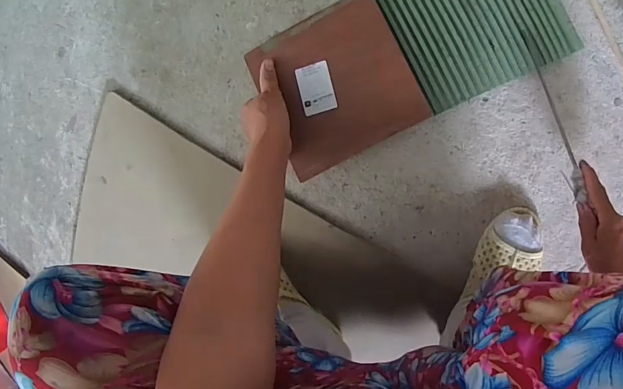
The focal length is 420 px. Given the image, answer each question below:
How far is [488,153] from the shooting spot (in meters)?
0.48

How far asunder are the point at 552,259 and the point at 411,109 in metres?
0.28

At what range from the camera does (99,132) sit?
59.1cm

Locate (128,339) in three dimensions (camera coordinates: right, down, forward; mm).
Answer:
(-137, 98, 264)

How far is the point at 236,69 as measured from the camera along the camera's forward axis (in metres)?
0.53

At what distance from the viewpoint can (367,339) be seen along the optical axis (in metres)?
0.57

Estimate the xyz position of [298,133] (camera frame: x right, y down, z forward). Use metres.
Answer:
(-0.017, -0.073, 0.497)

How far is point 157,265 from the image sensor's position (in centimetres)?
62.2

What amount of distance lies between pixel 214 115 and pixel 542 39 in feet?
1.42

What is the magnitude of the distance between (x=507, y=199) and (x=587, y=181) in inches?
4.71

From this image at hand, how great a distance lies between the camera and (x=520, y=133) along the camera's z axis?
1.531ft

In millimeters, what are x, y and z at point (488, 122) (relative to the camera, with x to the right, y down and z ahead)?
(215, -91, 473)

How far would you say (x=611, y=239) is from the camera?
1.164 ft

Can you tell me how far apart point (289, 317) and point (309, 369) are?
145mm

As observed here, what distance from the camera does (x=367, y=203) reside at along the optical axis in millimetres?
539

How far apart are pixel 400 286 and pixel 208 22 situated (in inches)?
17.61

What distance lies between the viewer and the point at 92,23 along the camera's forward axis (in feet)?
1.81
